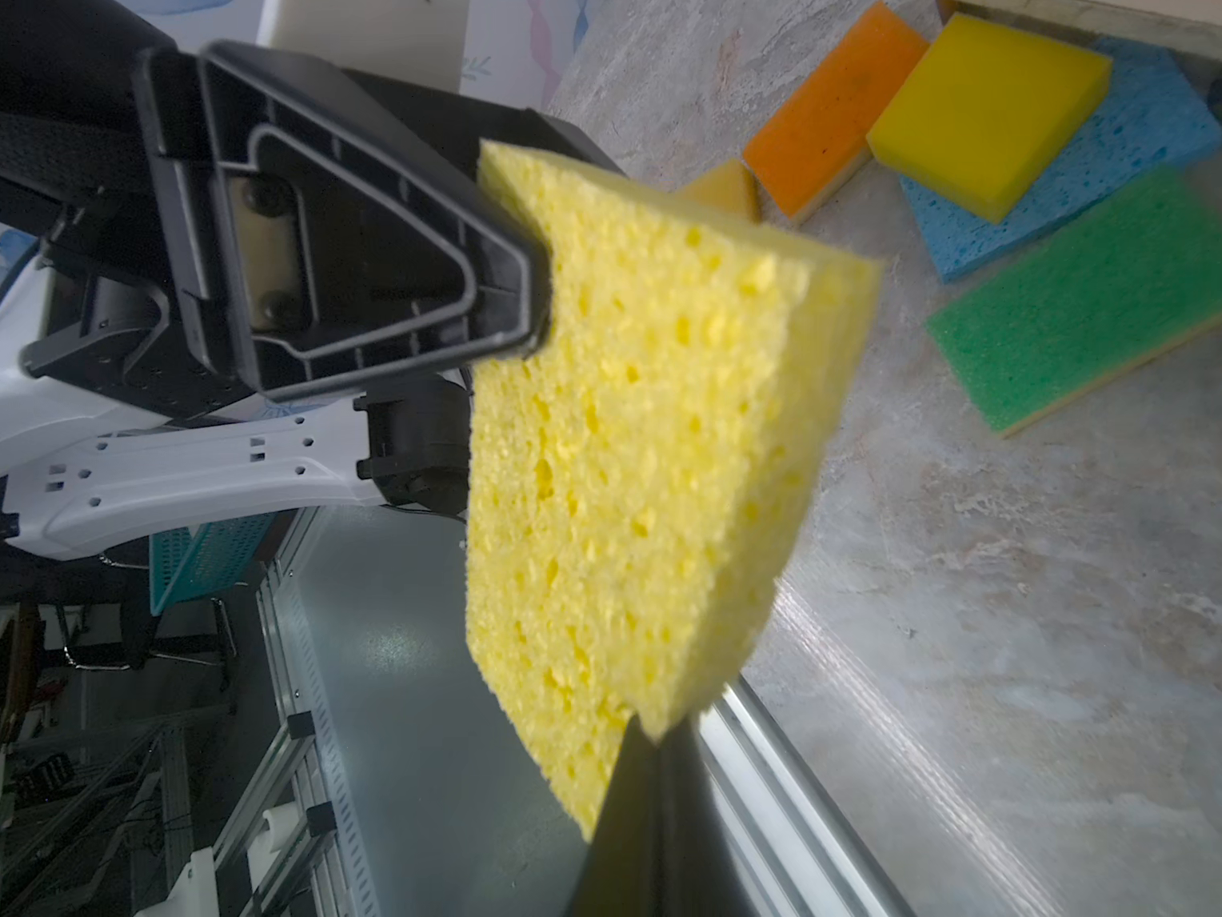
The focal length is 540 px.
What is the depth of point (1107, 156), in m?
0.261
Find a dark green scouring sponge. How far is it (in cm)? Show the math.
Pixel: (1144, 274)
Opposite edges: (1058, 232), (1140, 364)
Span in the image = sqrt((1140 - 1058)^2 + (364 - 232)^2) = 155 px
True span ≈ 7.0 cm
Distance = focal length * true span / span in the image = 540 * 7.0 / 155 = 24.4 cm
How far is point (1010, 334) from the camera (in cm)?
27.0
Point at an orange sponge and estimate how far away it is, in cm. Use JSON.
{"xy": [808, 151], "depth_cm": 35.1}
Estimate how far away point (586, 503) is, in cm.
9.0
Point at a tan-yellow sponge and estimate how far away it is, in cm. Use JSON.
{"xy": [648, 438], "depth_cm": 7.6}
